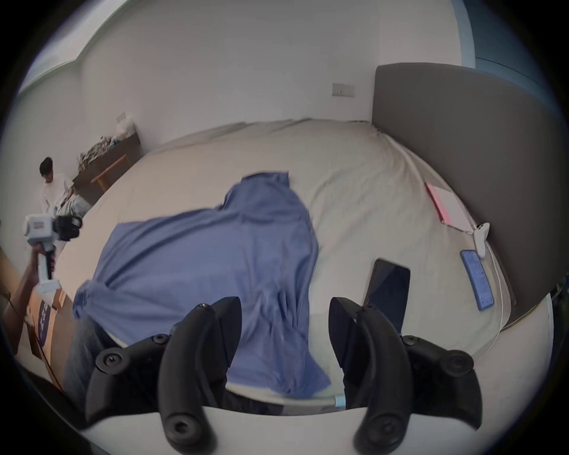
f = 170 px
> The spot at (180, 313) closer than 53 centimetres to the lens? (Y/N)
Y
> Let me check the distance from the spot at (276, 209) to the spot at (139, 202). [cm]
59.1 centimetres
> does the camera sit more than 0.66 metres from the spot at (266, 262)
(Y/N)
N
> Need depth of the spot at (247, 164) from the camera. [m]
0.603 metres
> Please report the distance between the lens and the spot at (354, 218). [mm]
373 millimetres
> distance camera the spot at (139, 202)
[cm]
52.0 centimetres
